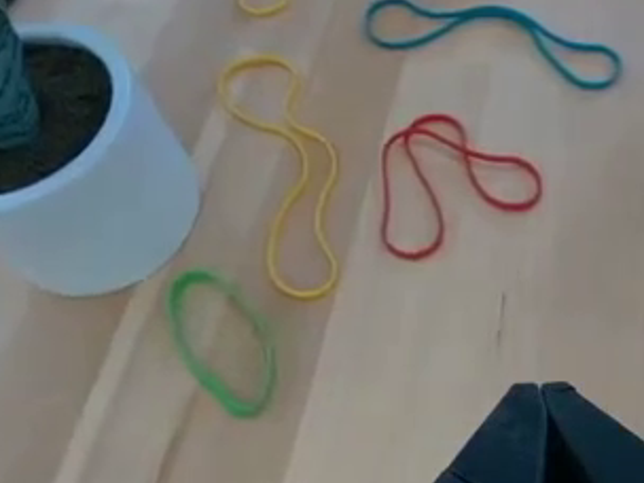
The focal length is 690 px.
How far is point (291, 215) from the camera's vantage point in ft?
1.099

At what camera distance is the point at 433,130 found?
1.123 feet

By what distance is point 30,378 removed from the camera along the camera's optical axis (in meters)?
0.322

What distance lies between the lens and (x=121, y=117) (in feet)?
0.940

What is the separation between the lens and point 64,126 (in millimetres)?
295

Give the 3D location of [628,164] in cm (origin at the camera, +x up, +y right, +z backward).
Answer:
(3.7, 14.5, -30.8)

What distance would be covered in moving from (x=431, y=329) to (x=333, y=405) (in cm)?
5.2

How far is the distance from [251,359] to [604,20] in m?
0.253

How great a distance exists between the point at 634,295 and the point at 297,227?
0.513ft

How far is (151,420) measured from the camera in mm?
299

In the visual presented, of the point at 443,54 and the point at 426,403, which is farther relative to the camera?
the point at 443,54

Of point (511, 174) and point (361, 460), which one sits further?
point (511, 174)

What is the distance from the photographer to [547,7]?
1.204ft

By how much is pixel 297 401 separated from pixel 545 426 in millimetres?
213

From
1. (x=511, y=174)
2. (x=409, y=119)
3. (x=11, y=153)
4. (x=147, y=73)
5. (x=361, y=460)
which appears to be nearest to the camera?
(x=361, y=460)

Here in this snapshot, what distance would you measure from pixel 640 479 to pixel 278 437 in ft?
0.752

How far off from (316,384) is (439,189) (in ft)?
0.354

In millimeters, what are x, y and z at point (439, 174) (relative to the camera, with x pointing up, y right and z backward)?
(32, 57, -328)

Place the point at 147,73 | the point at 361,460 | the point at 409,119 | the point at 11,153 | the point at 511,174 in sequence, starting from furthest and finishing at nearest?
the point at 147,73 → the point at 409,119 → the point at 511,174 → the point at 11,153 → the point at 361,460

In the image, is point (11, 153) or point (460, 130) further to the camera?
point (460, 130)

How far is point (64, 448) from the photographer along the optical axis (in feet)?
0.988

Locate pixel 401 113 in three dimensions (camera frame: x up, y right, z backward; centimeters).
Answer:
(6.5, 4.1, -35.2)

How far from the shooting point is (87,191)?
283mm
